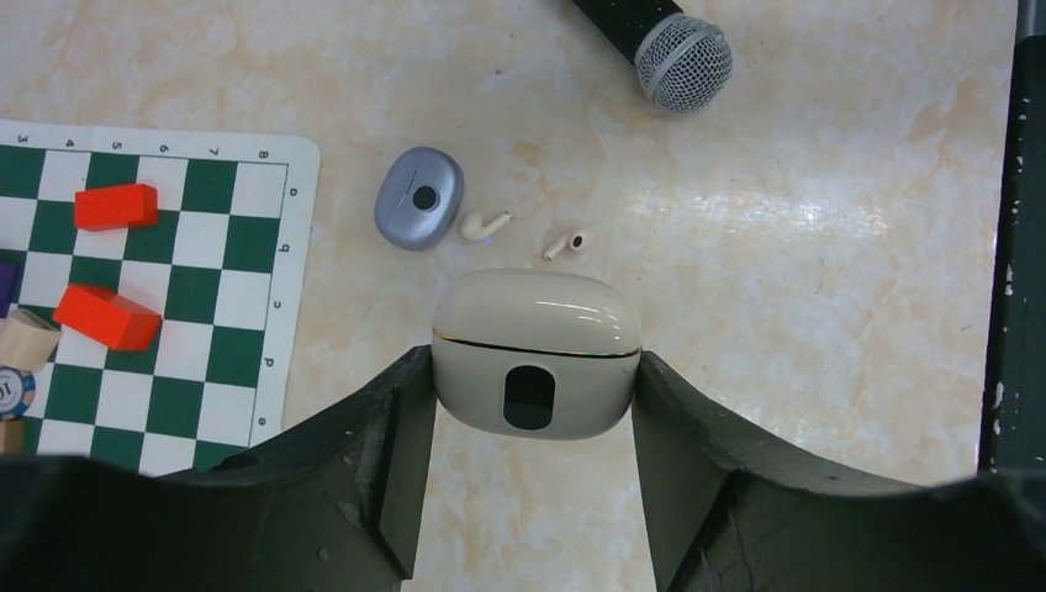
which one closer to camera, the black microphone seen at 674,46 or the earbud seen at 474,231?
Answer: The black microphone
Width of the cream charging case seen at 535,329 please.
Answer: About 5.0 cm
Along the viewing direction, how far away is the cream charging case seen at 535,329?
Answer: About 12.4 cm
